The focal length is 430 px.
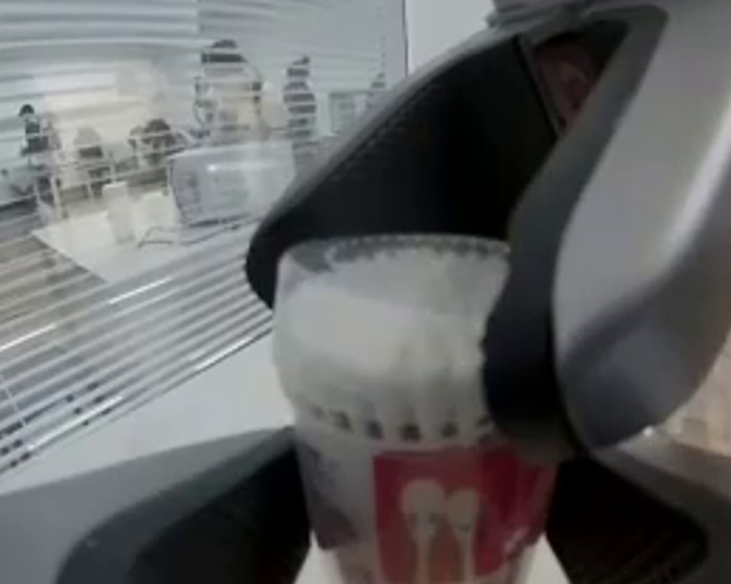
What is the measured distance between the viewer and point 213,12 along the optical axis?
0.542 meters

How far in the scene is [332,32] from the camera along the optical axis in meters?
0.726

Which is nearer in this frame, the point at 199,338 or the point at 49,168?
the point at 49,168

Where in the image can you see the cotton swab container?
[415, 455]

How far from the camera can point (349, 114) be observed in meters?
0.817

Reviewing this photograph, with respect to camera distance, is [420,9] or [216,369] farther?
[420,9]

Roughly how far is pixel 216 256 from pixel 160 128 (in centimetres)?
21.5

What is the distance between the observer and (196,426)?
54.0 cm

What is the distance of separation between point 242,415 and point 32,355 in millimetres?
278

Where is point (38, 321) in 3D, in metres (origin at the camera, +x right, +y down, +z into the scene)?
(-0.409, 0.049, 0.478)

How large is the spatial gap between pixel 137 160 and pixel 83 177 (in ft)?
0.252

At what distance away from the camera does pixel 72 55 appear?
0.422 meters

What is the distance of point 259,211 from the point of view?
2.329 ft

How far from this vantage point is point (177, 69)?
1.751 feet

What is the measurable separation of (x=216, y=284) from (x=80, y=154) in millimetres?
283

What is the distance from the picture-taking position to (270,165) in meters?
0.705

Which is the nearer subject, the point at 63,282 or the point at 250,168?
the point at 63,282

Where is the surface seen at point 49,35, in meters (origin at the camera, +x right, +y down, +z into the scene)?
(-0.385, -0.286, 0.393)
